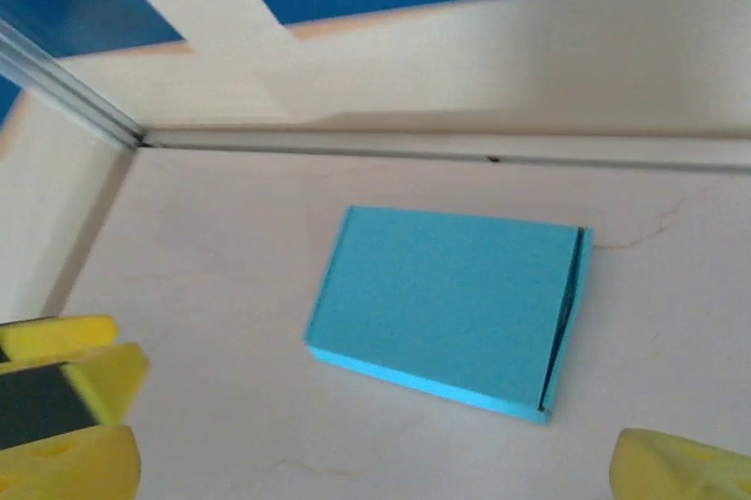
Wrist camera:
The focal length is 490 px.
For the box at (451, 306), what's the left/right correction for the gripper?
Right by 5.8 centimetres.
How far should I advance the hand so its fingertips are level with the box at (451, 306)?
Approx. 24.2 centimetres.
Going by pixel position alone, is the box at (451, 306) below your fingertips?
No.
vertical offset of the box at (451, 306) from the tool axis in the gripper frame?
Down by 10.9 centimetres.
